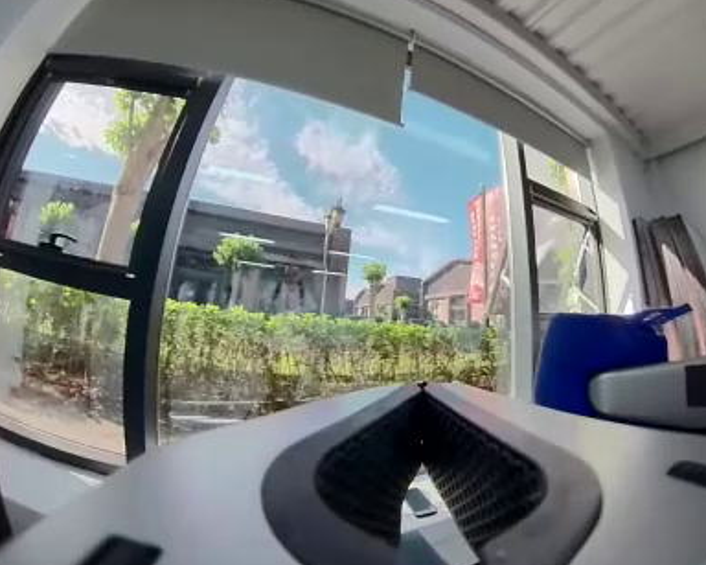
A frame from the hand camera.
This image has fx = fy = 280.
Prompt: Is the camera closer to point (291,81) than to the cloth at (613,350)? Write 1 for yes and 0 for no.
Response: 0

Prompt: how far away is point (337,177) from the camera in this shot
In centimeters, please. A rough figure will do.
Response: 126 cm

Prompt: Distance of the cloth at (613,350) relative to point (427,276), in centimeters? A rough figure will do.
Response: 127 cm

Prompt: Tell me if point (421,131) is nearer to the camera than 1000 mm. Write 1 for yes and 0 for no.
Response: 0

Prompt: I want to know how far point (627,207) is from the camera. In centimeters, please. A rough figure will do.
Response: 140 cm

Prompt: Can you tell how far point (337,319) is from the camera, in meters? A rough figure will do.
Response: 1.20 m

